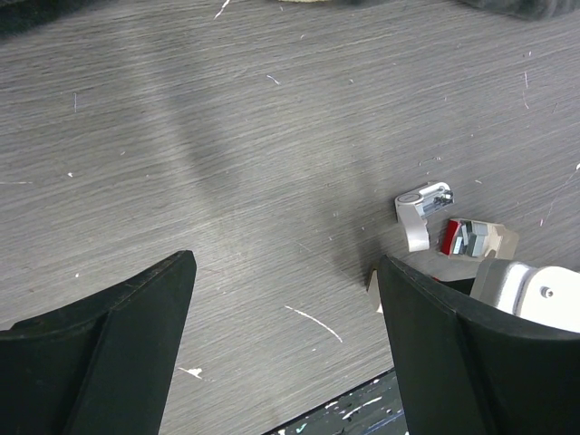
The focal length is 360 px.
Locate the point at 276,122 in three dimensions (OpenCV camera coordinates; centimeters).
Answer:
(-1.1, -7.6, 28.3)

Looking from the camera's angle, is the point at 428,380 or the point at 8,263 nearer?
the point at 428,380

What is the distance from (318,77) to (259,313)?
8.13 inches

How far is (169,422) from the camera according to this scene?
311 mm

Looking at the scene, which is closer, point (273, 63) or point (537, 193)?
point (273, 63)

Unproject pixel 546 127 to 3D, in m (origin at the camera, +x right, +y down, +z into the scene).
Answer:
(0.286, -0.102, 0.392)

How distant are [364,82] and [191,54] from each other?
143 mm

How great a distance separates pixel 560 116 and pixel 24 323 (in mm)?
502

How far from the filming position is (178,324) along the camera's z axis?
0.13m

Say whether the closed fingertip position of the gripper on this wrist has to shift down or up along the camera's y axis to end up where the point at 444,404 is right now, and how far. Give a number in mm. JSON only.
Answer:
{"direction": "down", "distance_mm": 28}

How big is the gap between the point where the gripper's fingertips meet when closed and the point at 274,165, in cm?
15.3

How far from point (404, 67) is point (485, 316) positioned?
0.28 metres

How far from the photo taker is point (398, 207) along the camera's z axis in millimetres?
326

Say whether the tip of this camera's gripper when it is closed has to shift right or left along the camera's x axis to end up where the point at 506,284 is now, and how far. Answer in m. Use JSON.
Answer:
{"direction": "right", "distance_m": 0.109}

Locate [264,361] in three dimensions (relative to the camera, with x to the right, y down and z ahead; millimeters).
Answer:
(-24, 132, 330)

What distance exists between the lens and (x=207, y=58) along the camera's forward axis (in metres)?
0.25

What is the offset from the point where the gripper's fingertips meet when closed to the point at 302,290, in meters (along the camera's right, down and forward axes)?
(0.013, 0.049, 0.178)

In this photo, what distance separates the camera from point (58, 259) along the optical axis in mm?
249

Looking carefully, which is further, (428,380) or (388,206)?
(388,206)

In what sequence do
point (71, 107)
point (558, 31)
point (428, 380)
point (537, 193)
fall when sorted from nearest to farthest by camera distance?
1. point (428, 380)
2. point (71, 107)
3. point (558, 31)
4. point (537, 193)

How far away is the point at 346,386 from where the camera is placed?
1.228 ft

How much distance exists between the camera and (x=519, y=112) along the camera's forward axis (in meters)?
0.37

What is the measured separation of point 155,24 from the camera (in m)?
0.24

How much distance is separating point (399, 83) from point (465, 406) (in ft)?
0.96

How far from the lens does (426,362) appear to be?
0.10m

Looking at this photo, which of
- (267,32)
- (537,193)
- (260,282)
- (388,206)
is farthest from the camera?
(537,193)

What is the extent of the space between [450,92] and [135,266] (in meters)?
0.32
